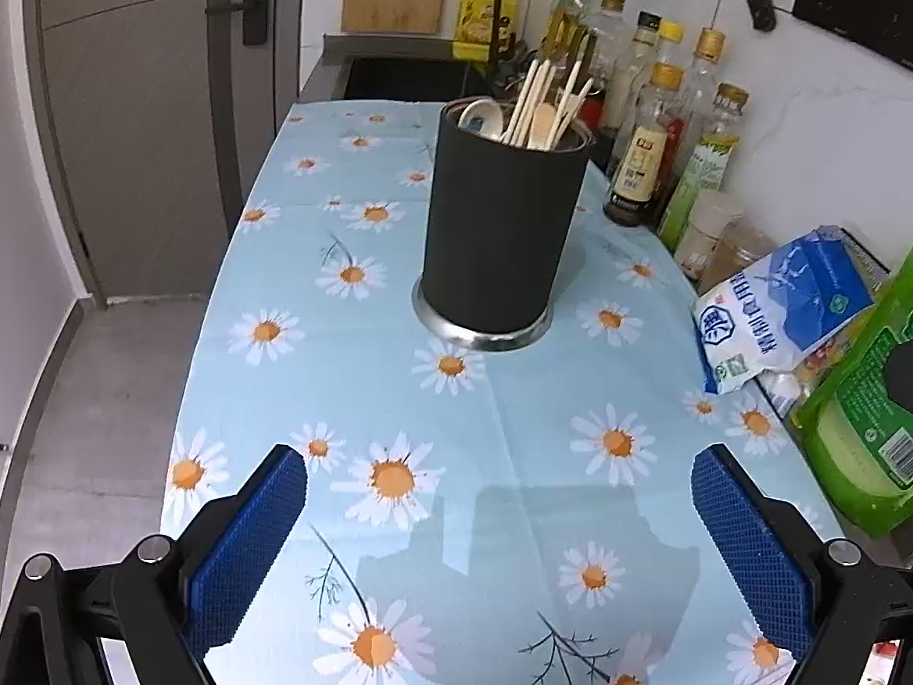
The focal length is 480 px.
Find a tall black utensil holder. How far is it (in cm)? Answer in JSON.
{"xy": [502, 204], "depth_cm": 30.1}
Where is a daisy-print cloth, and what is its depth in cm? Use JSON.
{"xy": [498, 586], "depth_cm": 23.9}
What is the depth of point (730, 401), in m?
0.374
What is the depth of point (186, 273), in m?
1.438
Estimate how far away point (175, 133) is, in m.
1.107
